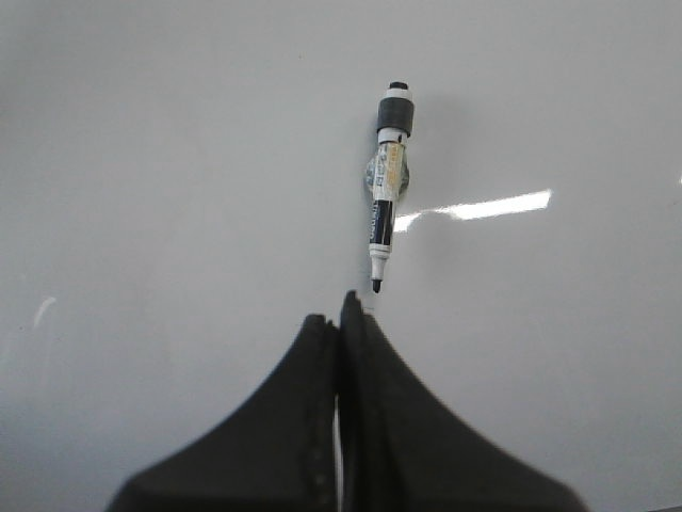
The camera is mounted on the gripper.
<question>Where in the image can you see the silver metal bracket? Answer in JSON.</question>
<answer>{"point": null}</answer>
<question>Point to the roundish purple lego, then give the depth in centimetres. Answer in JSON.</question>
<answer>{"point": null, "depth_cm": null}</answer>
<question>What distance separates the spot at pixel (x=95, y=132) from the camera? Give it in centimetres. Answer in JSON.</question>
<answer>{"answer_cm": 37.1}</answer>
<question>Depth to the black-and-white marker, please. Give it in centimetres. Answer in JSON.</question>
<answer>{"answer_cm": 33.7}</answer>
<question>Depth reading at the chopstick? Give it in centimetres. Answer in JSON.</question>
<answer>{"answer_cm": null}</answer>
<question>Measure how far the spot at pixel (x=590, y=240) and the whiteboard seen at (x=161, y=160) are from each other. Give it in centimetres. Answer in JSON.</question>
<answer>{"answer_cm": 30.1}</answer>
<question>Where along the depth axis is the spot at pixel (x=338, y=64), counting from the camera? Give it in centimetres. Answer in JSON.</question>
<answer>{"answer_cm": 37.4}</answer>
